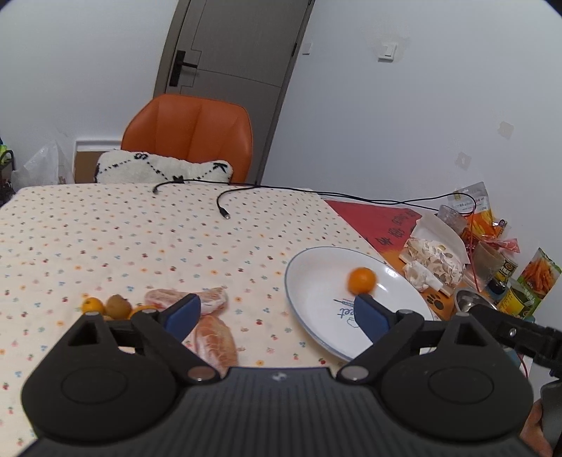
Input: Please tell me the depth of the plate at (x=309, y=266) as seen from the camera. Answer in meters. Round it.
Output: 0.34
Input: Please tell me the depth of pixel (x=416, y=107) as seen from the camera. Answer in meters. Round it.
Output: 0.84
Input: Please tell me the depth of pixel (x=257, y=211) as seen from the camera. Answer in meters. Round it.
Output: 0.50
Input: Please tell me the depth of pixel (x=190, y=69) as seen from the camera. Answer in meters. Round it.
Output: 1.29
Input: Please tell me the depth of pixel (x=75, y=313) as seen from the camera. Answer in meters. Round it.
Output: 0.20
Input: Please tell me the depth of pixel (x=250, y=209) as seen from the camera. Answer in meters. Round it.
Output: 0.50
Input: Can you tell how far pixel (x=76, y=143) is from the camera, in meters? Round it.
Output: 1.18
